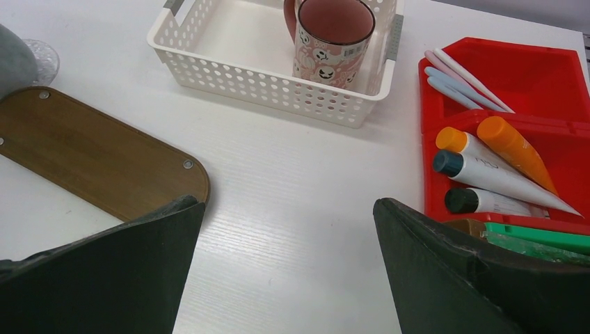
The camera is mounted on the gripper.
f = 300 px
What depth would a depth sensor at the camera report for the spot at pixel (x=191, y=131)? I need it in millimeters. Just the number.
404
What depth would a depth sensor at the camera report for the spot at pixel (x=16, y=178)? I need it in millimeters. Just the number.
369
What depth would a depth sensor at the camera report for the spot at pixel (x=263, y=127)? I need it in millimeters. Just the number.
410
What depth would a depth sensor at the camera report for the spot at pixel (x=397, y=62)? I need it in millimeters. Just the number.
462
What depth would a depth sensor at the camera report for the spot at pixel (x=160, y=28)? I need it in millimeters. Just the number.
367
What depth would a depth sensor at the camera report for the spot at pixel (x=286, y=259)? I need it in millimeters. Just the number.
343
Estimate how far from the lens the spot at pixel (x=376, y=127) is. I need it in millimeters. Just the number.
416
